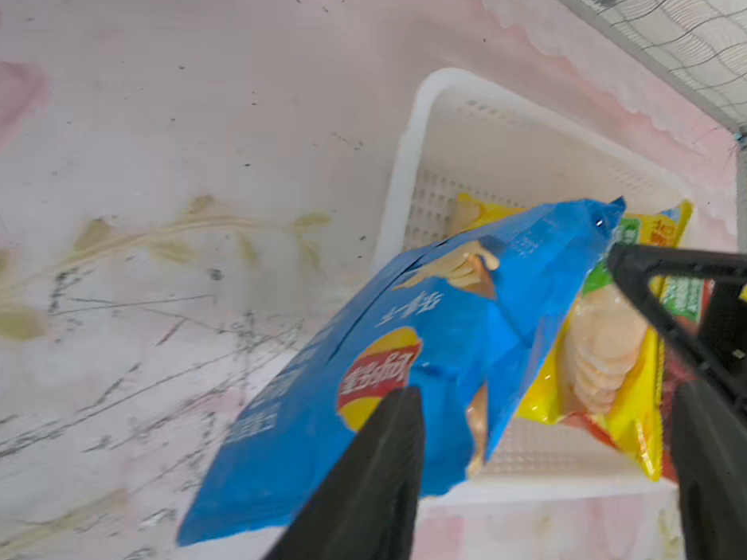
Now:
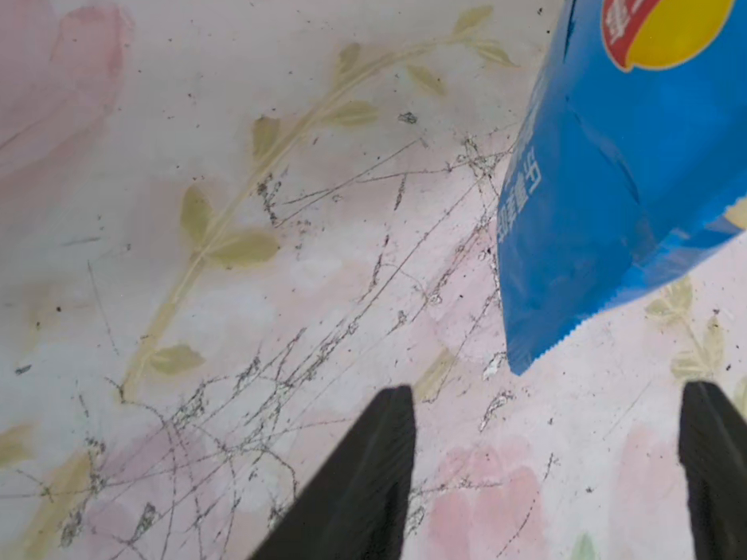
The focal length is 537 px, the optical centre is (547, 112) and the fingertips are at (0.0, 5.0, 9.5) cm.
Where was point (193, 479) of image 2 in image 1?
out of view
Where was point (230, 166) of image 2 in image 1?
[47, 246]
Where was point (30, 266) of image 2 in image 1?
out of view
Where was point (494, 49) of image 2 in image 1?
[311, 251]
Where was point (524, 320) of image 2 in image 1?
[207, 509]
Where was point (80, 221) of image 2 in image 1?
out of view
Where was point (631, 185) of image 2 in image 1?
[311, 474]
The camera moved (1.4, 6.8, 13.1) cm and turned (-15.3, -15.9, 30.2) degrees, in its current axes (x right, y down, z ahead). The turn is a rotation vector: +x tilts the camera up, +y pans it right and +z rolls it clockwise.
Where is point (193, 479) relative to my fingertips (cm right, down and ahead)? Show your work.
Same point in image 1: out of view, so can't triangulate
Estimated depth ~ 22.7 cm
Right of the camera ~ -15.0 cm
Down from the camera ~ 14.6 cm
Offset = (right, down, depth) - fingertips = (-15.0, 14.6, 22.7) - (0.0, 5.0, 9.5) = (-15.0, 9.6, 13.2) cm
Would the fingertips close on that exact spot? no
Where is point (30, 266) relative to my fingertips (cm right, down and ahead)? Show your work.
Same point in image 1: out of view, so can't triangulate
Estimated depth ~ 23.1 cm
Right of the camera ~ -22.3 cm
Down from the camera ~ 6.2 cm
Offset = (right, down, depth) - fingertips = (-22.3, 6.2, 23.1) - (0.0, 5.0, 9.5) = (-22.3, 1.2, 13.6) cm
Would the fingertips close on that exact spot? no
